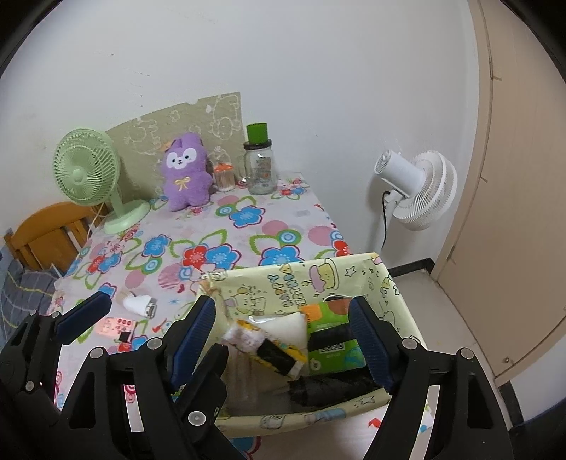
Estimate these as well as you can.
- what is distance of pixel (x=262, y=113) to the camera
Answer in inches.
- 22.0 inches.
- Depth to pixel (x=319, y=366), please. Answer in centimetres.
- 17.2 centimetres.
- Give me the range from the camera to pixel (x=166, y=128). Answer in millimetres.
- 523 millimetres.
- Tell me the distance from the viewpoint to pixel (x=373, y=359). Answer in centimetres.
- 7.7 centimetres.
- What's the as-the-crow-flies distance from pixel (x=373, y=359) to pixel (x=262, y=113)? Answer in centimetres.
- 65.4 centimetres.
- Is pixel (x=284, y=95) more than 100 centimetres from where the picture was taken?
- No.
